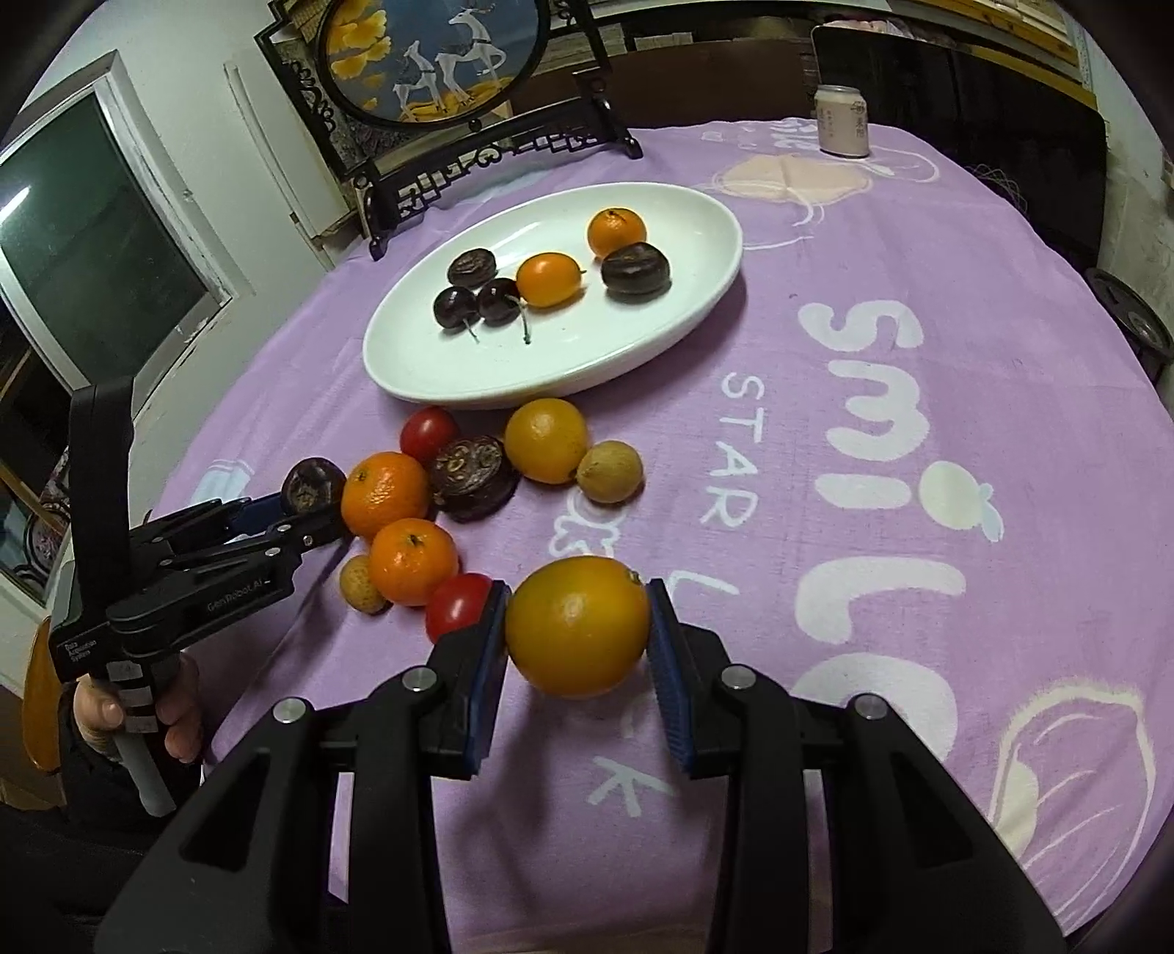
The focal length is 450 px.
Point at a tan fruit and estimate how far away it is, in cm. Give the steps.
Position in the image: (609, 475)
Edges: (587, 496), (633, 449)
Span in pixels = sqrt((633 - 587)^2 + (496 - 449)^2) = 66 px
Physical span ≈ 2.5 cm
Depth = focal length * physical span / span in pixels = 450 * 2.5 / 66 = 17.0 cm
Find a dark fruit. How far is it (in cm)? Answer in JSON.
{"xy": [633, 269], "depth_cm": 23.5}
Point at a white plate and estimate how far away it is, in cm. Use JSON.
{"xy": [588, 343], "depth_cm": 23.9}
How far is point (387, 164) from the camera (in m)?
1.135
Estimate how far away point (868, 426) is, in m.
0.165
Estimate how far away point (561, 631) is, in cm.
9.9
